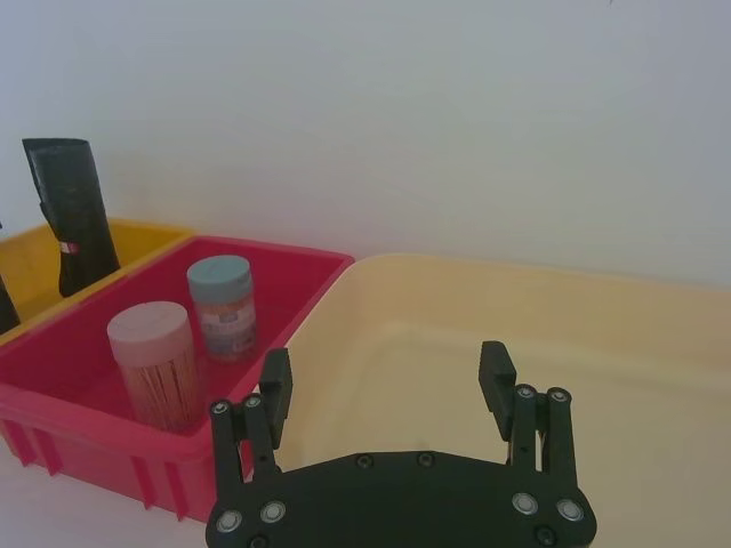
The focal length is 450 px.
Depth comparison of pixel (265,156) and pixel (83,494): the farther is pixel (265,156).
Pixel (549,525) lies at roughly 9.9 cm from the camera.
From the viewpoint of this photo, pixel (360,18) is 35.9 cm away.
From the lens, pixel (427,238) is about 42.9 cm away.
In this image, the depth of pixel (35,354) is roughly 30.1 cm.
